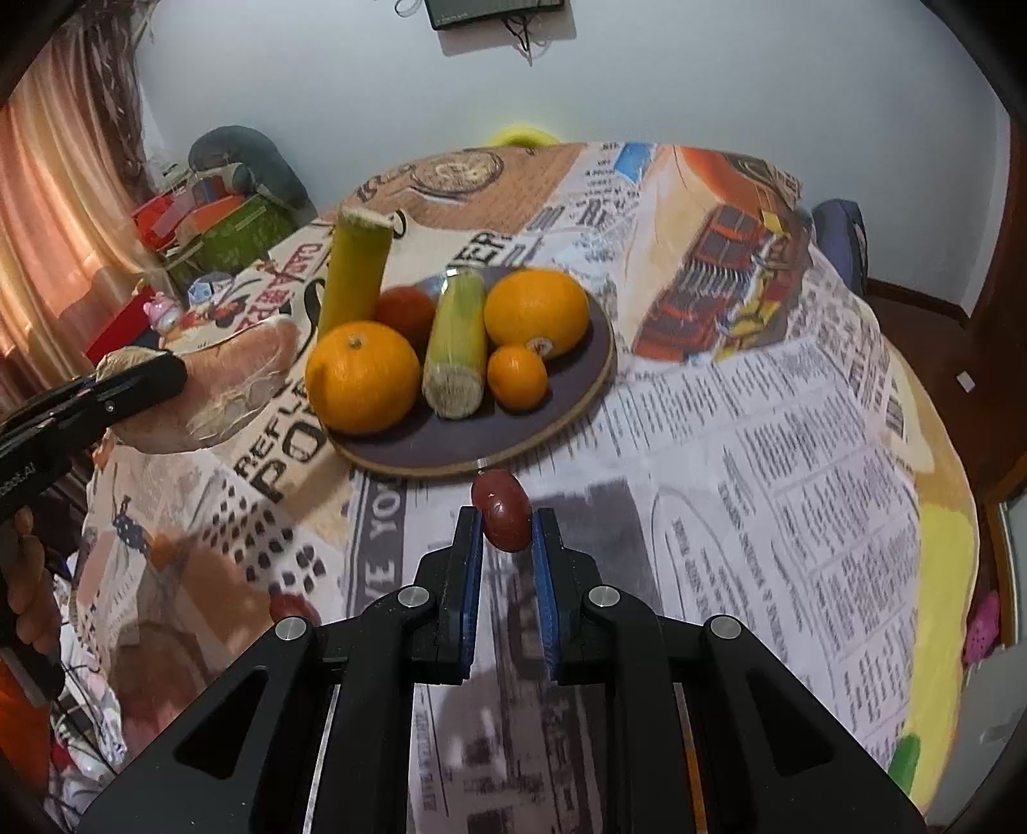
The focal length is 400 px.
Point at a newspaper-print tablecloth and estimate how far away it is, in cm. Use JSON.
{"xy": [803, 482], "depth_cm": 16.0}
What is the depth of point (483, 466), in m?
0.19
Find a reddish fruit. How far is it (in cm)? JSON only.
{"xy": [405, 312], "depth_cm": 24.9}
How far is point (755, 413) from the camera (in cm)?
19.0
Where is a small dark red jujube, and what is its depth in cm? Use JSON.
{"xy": [504, 514], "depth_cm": 11.6}
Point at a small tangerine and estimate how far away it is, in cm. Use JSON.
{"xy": [517, 376], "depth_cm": 20.3}
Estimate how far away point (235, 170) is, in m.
1.02
